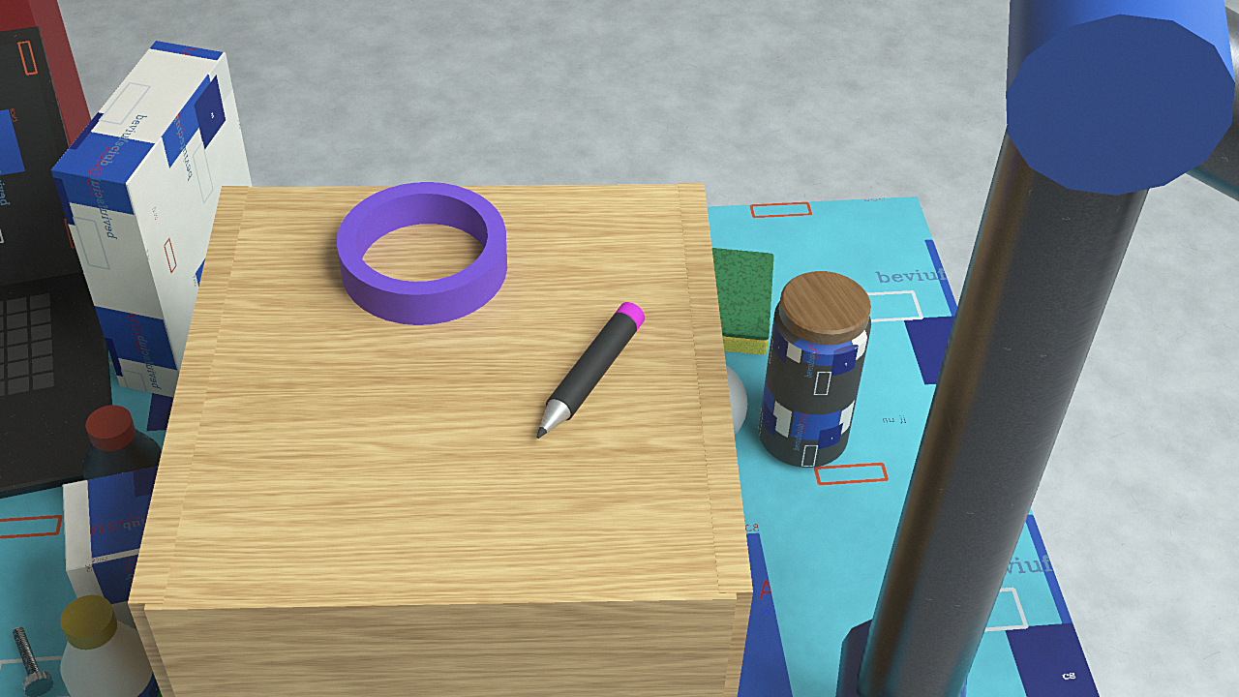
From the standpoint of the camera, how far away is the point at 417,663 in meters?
0.76

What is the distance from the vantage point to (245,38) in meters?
2.60

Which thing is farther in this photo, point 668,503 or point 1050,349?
point 668,503

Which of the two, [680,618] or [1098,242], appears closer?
[1098,242]

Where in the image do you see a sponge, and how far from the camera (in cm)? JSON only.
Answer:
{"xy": [743, 298], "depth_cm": 127.7}

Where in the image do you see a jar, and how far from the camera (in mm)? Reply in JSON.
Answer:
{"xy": [814, 368], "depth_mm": 1093}

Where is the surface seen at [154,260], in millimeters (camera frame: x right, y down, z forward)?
(-345, -65, 1113)

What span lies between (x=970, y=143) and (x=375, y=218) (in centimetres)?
172.8

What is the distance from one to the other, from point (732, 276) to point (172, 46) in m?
0.49

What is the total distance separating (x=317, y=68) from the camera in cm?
254.1

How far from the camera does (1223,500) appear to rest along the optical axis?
6.357 ft

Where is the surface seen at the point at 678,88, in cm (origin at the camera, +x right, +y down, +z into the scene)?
(9.9, -43.7, 252.5)

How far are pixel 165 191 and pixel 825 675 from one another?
0.59 metres

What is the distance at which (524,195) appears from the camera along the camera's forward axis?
931 millimetres

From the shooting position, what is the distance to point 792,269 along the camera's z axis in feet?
4.40

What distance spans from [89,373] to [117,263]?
0.14m

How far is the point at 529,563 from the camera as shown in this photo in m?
0.74

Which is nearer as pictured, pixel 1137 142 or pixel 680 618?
pixel 1137 142

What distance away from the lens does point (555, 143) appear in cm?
241.5
